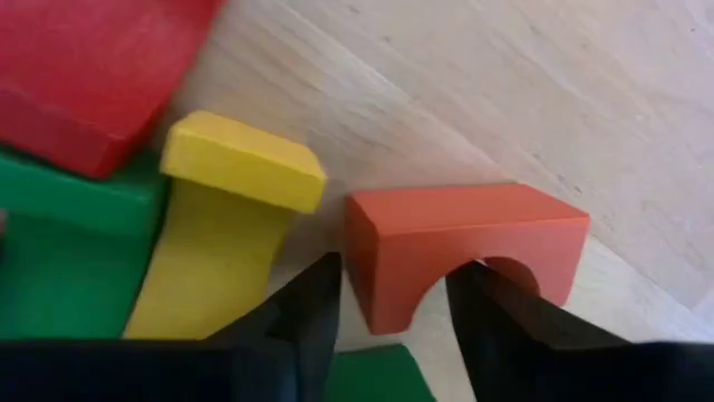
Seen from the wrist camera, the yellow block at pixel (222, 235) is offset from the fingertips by 4.0 cm left.
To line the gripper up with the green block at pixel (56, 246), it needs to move 7.2 cm left.
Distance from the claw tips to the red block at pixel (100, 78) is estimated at 8.3 cm.
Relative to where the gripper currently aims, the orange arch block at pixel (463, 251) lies 1.5 cm right and 1.4 cm up.
